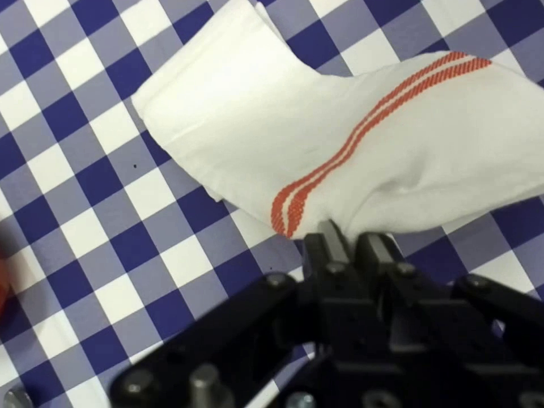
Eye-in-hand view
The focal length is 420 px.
The spot at pixel (117,171) nearer to the lens than the spot at pixel (505,139)?
No
Next, the distance between the spot at pixel (311,301) and the spot at pixel (98,184). In inches, please. A rough figure will do.
Roughly 16 inches.
What's the camera depth reading for the spot at pixel (508,128) in inches? A rough figure will do.
About 6 inches.
the depth at the spot at pixel (162,316) in inches? A rough figure will do.
Approximately 18 inches.
Camera-to-spot at pixel (525,300) range in inches? A rough figure will do.
Maybe 5 inches.
Judging by depth only, is the spot at pixel (98,184) nearer to the viewer than the spot at pixel (311,301)?
No
